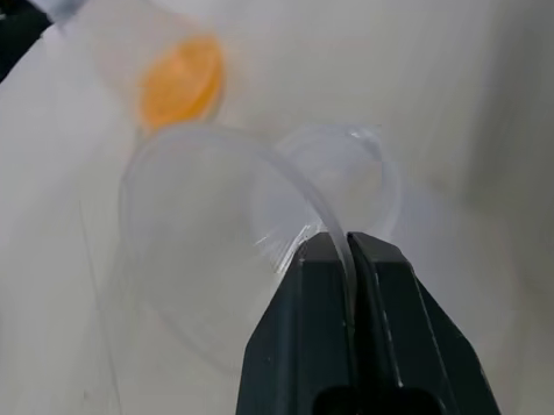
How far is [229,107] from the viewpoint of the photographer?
0.37m

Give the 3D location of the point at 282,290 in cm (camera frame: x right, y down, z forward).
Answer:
(0.1, 1.3, 7.3)

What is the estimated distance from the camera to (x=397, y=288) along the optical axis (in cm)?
6.9

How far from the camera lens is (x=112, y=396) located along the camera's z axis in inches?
12.39

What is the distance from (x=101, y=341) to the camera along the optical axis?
1.124 ft

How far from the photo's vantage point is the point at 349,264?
80mm

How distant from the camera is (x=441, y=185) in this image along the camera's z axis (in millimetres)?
237

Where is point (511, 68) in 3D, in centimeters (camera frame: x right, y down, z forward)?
(13.2, -7.9, 24.8)

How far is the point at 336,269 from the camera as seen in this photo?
2.90 inches

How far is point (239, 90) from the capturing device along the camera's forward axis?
0.37m

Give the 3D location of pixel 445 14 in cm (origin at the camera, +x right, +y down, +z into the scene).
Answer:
(10.9, -12.6, 29.0)

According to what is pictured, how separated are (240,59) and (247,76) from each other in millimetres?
26

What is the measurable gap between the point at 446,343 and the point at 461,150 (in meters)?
0.20

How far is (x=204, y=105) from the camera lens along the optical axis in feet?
1.25
